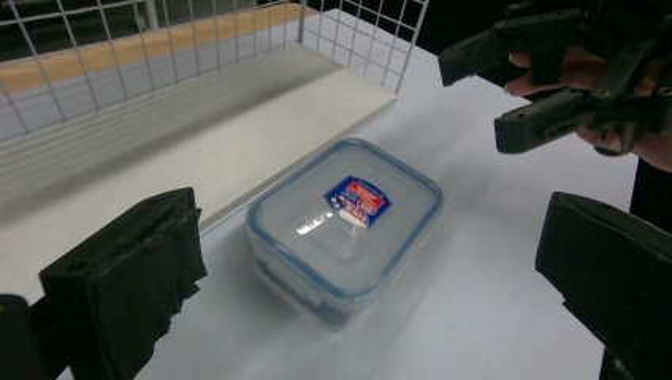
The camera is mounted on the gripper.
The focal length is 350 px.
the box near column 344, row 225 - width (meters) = 0.093
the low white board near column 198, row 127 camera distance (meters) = 0.302
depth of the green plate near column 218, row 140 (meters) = not found
